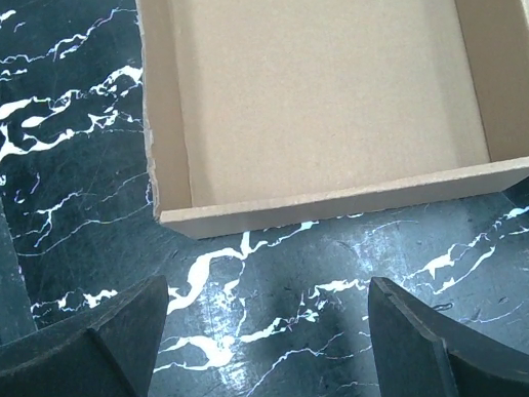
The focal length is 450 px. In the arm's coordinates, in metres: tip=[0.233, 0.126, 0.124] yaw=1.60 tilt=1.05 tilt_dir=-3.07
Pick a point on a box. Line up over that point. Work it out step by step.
Box: pixel (349, 98)
Where the gripper would land: (286, 297)
Offset right in the picture: about 0.038 m
Offset up in the picture: about 0.118 m
Picture right, in the arm's axes = (cos(yaw), sin(yaw)) = (cos(1.60), sin(1.60)) = (-0.029, 1.000)
Picture up, in the arm's axes = (-sin(yaw), cos(yaw)) = (-1.000, -0.029)
Move = offset right * picture right + offset up * picture up = 0.038 * (-0.029, 1.000) + 0.118 * (-1.000, -0.029) = (-0.119, 0.035) m
Goal = tip + move = (0.233, 0.126) + (-0.119, 0.035) = (0.114, 0.161) m
Distance to move = sqrt((-0.119)^2 + 0.035^2) = 0.124 m
Lined up before the move (within 0.02 m)? 0.124 >= 0.02, so no
